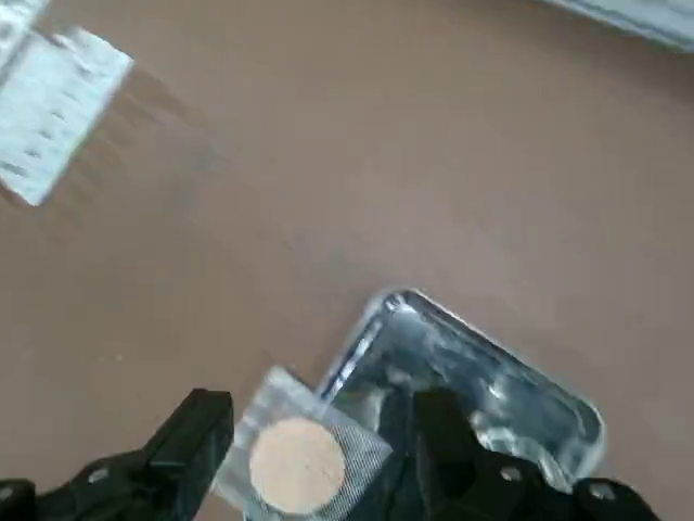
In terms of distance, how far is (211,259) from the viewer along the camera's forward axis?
441 millimetres

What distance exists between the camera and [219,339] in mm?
424

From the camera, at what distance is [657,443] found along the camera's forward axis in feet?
1.027

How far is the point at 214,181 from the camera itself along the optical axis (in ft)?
1.496

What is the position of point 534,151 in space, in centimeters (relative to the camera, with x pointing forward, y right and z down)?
(37.0, 16.3, -10.1)

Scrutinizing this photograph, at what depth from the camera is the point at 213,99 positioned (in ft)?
1.555

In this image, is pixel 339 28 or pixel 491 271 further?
pixel 339 28

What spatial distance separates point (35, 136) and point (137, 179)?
171 millimetres

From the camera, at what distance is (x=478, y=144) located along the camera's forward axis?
15.12 inches

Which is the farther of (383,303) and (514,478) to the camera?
(383,303)

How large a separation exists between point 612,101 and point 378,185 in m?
0.213

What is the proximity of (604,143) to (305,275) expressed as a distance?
0.290 m

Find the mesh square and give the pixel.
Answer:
(295,459)

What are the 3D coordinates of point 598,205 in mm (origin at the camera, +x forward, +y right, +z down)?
(349, 208, -50)

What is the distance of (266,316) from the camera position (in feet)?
1.360

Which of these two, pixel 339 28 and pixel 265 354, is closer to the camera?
pixel 265 354

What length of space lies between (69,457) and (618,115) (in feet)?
2.094

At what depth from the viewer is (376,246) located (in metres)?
0.396
